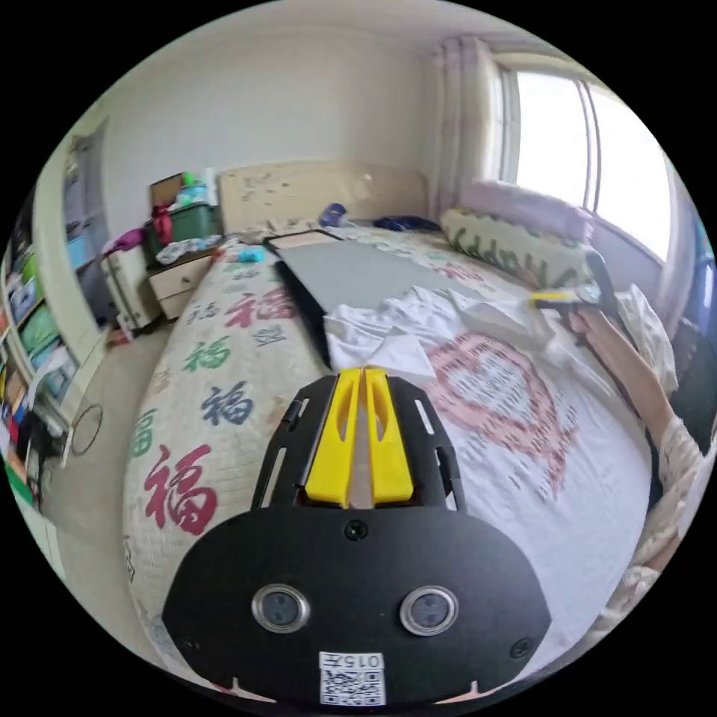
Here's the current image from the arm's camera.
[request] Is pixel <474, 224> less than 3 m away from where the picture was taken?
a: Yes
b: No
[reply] a: Yes
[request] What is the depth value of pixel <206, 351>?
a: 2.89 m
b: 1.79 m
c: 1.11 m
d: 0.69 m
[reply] d: 0.69 m
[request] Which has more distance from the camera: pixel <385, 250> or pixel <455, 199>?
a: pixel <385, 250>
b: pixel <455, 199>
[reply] b: pixel <455, 199>
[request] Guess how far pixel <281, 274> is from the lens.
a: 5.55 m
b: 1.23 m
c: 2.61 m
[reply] b: 1.23 m
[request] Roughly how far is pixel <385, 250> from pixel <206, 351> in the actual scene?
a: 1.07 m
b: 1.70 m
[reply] b: 1.70 m
